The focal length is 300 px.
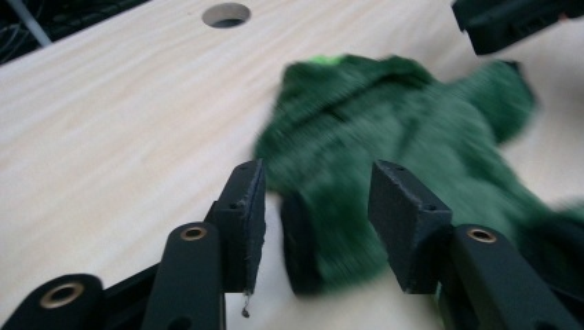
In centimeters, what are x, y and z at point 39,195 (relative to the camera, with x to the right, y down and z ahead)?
(-15.9, 2.0, 18.7)

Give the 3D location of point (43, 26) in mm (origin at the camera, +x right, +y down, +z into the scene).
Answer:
(-1171, -653, 1403)

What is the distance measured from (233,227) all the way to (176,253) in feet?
0.049

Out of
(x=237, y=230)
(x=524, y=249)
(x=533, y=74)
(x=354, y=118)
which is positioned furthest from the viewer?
(x=533, y=74)

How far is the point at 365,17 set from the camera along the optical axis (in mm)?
302

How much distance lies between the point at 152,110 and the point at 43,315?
201 mm

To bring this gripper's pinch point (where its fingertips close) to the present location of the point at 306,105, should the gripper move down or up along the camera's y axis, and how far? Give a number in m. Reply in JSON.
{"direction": "up", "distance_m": 0.044}

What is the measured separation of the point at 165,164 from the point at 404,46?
0.230m

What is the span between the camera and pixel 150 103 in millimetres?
233

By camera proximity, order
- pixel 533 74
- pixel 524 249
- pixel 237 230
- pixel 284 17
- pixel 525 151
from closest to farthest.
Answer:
pixel 237 230 → pixel 524 249 → pixel 525 151 → pixel 533 74 → pixel 284 17

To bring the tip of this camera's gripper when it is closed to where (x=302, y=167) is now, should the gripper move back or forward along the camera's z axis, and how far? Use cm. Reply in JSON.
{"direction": "forward", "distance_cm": 5.9}

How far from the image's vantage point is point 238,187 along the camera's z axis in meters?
0.083

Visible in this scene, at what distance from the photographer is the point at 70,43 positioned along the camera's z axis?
280 mm

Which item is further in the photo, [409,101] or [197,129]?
[197,129]

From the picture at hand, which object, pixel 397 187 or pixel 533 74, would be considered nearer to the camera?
pixel 397 187

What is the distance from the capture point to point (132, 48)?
27.4cm

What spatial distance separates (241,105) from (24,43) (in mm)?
1582

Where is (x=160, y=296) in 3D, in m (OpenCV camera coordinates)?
(-0.023, 0.023, 0.052)

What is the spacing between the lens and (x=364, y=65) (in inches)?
7.82

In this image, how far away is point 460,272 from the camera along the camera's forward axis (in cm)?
6.3

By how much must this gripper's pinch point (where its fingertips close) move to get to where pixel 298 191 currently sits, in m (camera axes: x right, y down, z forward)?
(-0.007, 0.008, 0.048)

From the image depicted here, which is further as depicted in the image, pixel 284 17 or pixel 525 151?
pixel 284 17

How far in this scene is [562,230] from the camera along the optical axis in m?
0.121

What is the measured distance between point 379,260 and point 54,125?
0.245 metres

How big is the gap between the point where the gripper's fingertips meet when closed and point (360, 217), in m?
0.038

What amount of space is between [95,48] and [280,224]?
0.814 feet

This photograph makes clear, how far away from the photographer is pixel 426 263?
75mm
